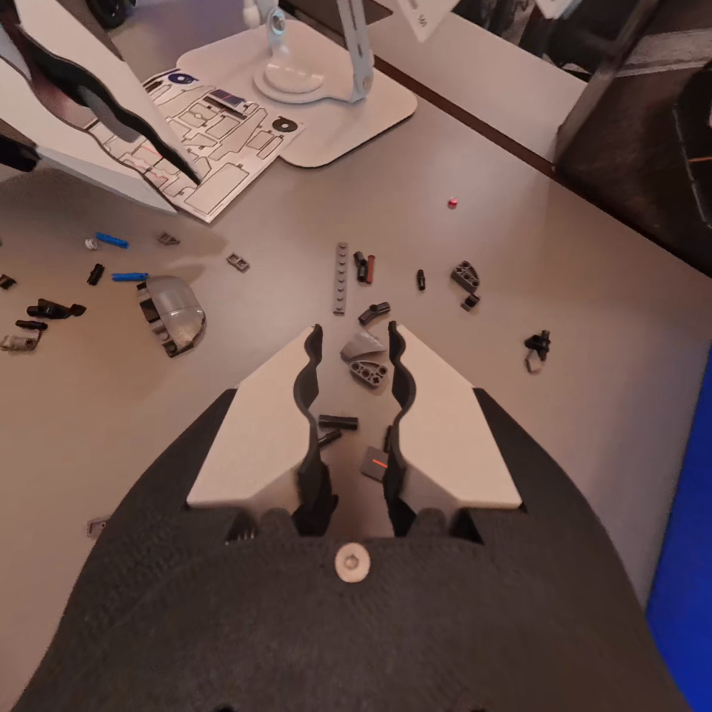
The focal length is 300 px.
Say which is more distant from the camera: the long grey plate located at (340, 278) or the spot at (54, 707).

the long grey plate located at (340, 278)

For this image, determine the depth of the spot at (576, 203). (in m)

0.274 m

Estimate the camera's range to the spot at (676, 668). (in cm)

13.1 cm

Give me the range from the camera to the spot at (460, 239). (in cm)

25.2 cm

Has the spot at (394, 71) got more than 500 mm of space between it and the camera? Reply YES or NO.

NO

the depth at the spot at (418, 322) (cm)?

21.9 cm

